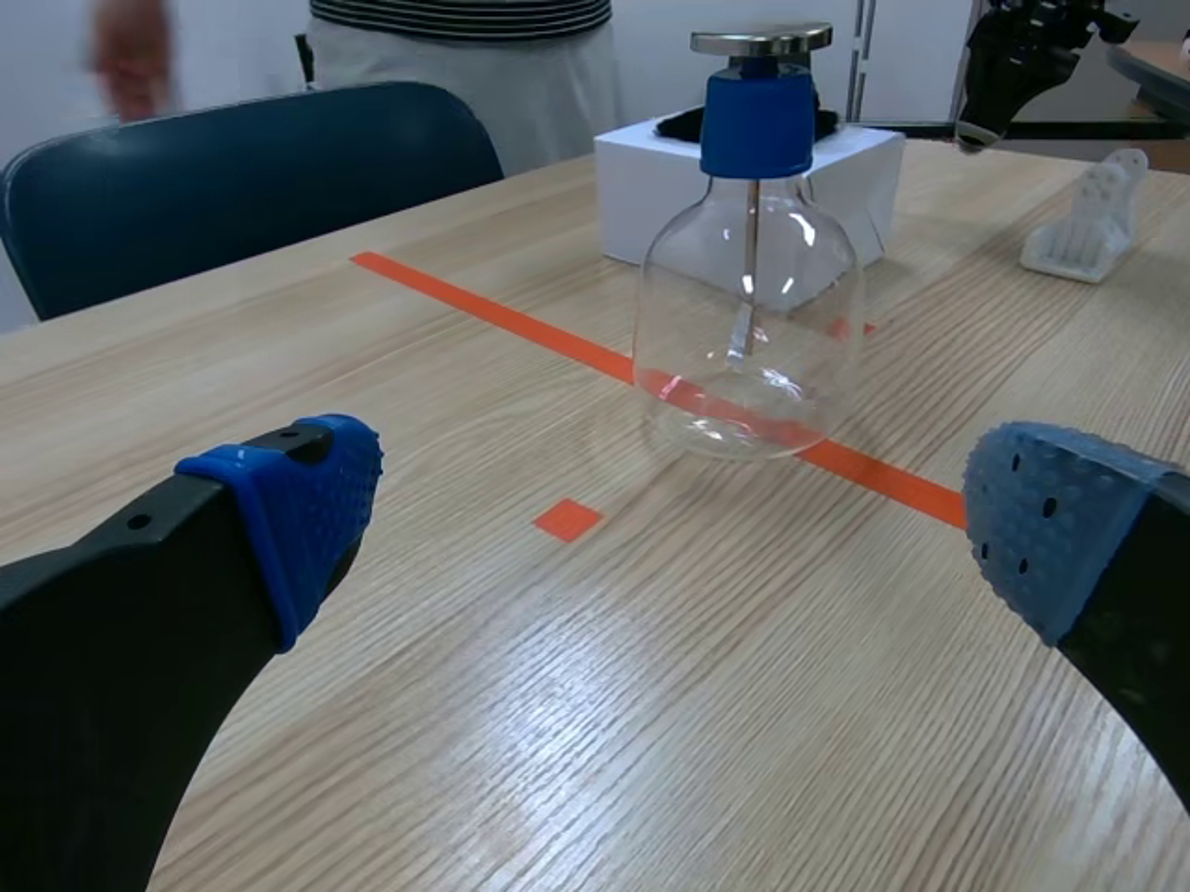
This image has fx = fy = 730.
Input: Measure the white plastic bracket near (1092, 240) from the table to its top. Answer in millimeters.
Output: 61
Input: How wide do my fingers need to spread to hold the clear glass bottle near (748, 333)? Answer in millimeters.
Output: 83
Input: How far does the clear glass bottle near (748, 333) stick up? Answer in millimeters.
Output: 103
